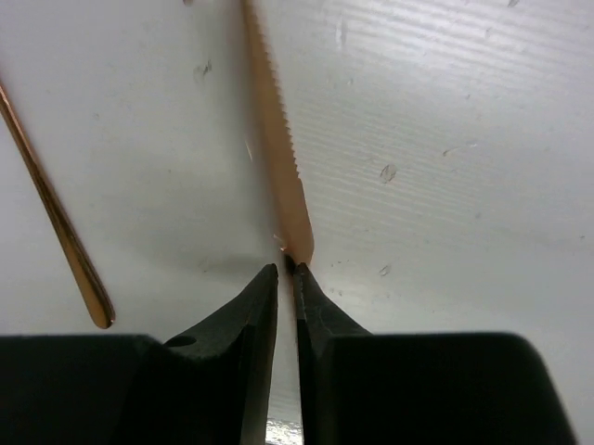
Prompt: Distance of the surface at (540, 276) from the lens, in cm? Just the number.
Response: 17.6

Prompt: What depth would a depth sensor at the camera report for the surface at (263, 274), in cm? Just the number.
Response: 12.9

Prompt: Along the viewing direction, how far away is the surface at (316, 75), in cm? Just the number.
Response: 15.2

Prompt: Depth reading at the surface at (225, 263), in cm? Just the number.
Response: 17.4

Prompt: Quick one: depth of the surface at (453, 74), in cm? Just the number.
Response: 15.2

